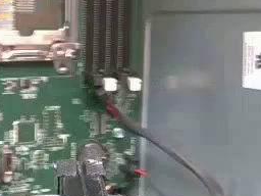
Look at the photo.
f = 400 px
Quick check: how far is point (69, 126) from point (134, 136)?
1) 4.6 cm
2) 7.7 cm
1) 4.6 cm

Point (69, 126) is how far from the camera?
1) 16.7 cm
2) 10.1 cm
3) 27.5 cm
3) 27.5 cm

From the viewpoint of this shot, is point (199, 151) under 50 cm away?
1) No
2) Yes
2) Yes

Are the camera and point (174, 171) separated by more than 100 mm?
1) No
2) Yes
2) Yes

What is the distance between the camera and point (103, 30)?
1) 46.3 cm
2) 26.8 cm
2) 26.8 cm

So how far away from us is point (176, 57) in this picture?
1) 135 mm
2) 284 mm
2) 284 mm

